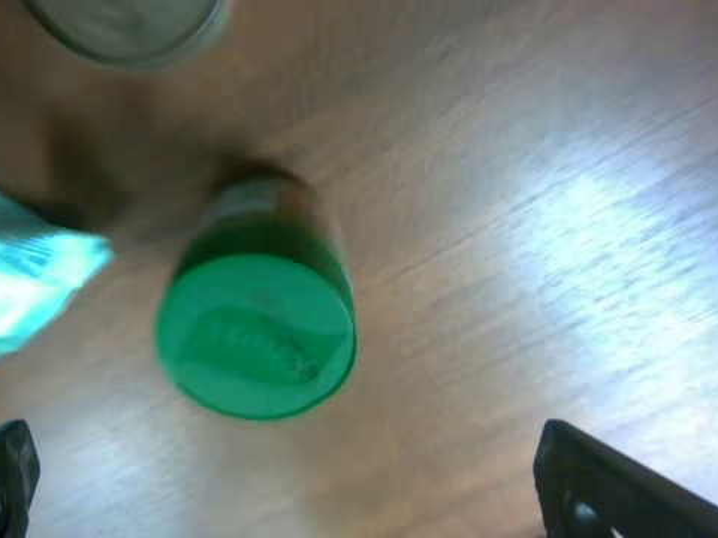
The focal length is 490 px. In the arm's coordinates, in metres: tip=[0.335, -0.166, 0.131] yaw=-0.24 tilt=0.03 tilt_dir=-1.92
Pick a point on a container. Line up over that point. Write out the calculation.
Container: at (258, 319)
Going straight down, the gripper lands at: (290, 300)
Error right in the image: about -0.010 m
Error up in the image: about -0.007 m
Image right, in the arm's axes = (cos(yaw), sin(yaw)) = (cos(-0.24), sin(-0.24)) = (0.971, -0.238)
Image up, in the arm's axes = (-sin(yaw), cos(yaw)) = (0.238, 0.971)
Move = error right * image right + error up * image up = -0.010 * (0.971, -0.238) + (-0.007) * (0.238, 0.971) = (-0.011, -0.004) m
New position = tip + move = (0.335, -0.166) + (-0.011, -0.004) = (0.324, -0.170) m
Distance to move = sqrt((-0.011)^2 + (-0.004)^2) = 0.012 m
Already lined up (within 0.02 m)? 0.012 < 0.02, so yes
